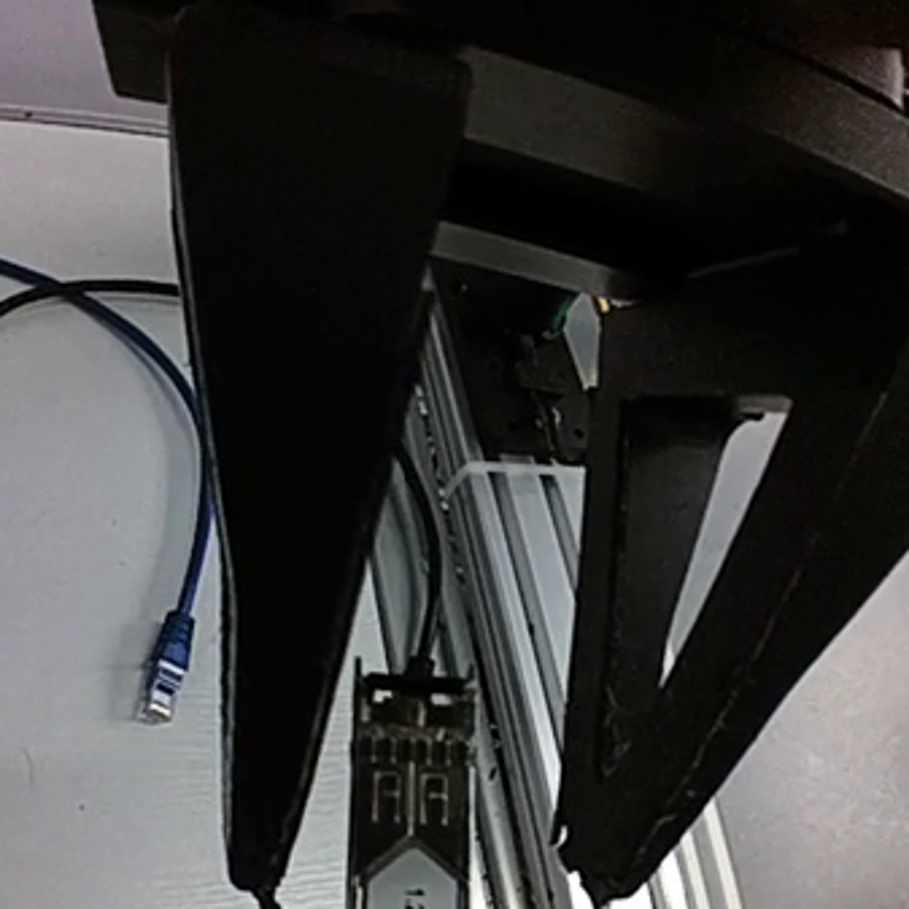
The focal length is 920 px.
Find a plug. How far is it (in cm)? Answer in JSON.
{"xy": [171, 654], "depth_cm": 34.3}
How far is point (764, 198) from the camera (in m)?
0.076
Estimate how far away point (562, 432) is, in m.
0.461
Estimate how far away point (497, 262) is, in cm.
11.5
